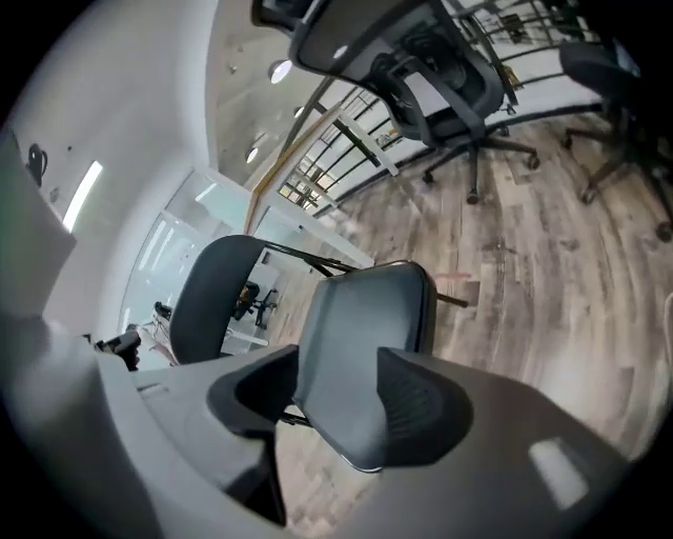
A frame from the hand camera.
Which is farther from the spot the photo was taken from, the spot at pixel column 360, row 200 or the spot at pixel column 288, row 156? the spot at pixel column 360, row 200
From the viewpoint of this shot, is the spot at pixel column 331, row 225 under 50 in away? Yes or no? no
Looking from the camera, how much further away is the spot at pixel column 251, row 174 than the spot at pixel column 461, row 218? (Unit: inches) approx. 163.4 in
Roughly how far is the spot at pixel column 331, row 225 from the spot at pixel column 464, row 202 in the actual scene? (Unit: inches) approx. 57.3 in
